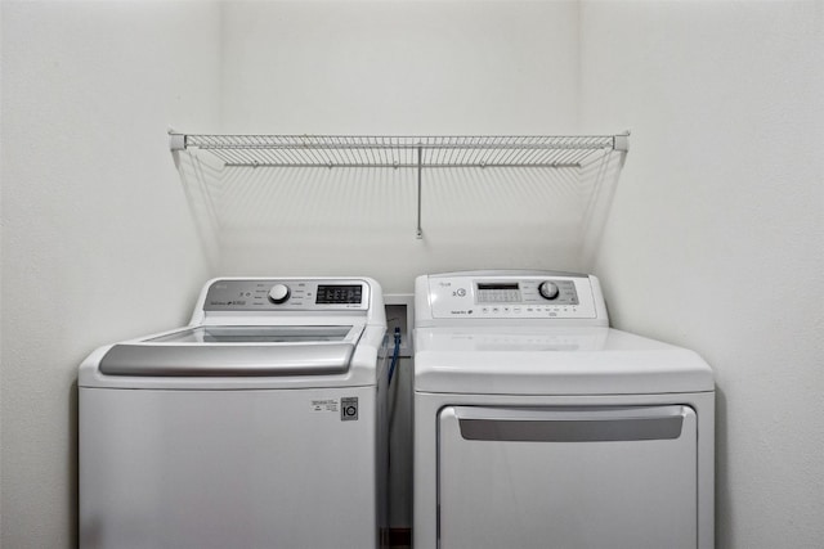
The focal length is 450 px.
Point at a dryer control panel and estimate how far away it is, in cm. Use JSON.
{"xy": [509, 296], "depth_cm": 147.6}
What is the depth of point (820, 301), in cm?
80.4
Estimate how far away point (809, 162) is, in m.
0.823
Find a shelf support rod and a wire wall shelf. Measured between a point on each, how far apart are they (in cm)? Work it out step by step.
Shelf support rod: pixel (419, 189), depth ≈ 163.8 cm
Wire wall shelf: pixel (408, 152), depth ≈ 170.2 cm
Gap in the image plane ≈ 15.8 cm
Depth gap = 170.2 - 163.8 = 6.4 cm
Straight-line distance = √(gap in the image plane² + depth gap²) = √(15.8² + 6.4²) = 17.0 cm
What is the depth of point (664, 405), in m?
0.947
